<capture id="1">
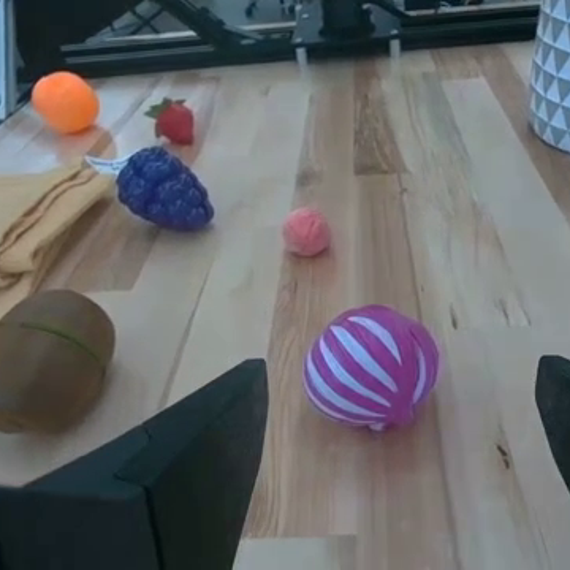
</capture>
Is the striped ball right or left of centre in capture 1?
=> Right
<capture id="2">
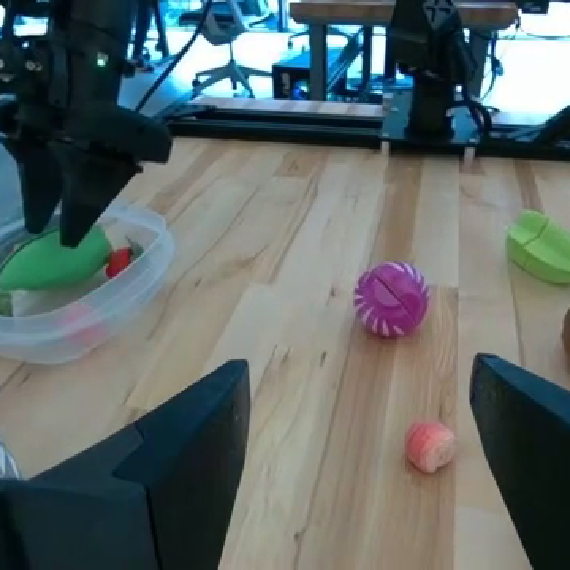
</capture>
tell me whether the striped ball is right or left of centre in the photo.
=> Right
